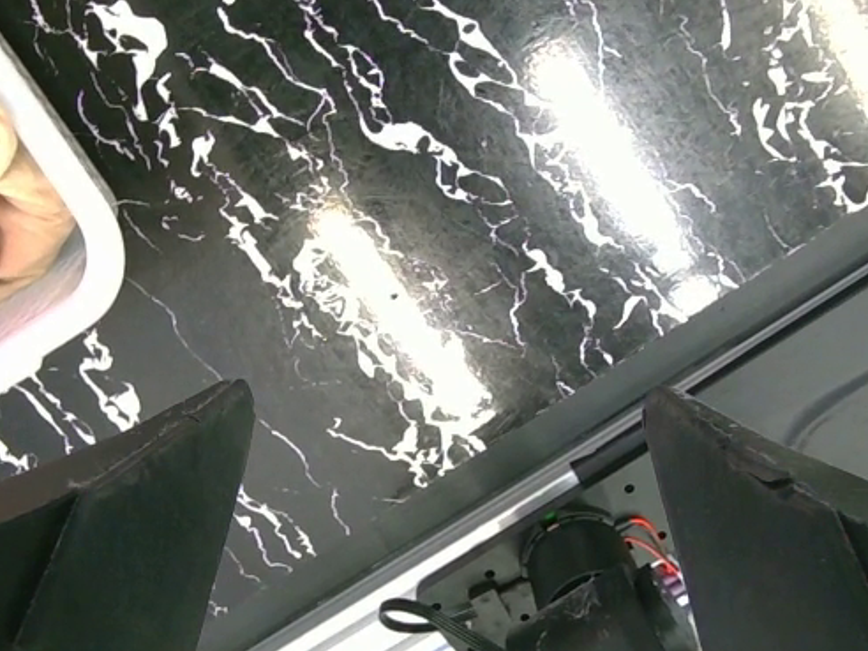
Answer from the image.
**Which way must you shift to be aligned with the cloth at (34,223): left or right?
(1) right
(2) left**
(2)

**Project the fingertip-to-cloth at (34,223) vector onto the approach axis: how long is it?
(1) 0.23 meters
(2) 0.14 meters
(3) 0.09 meters
(4) 0.38 meters**
(2)

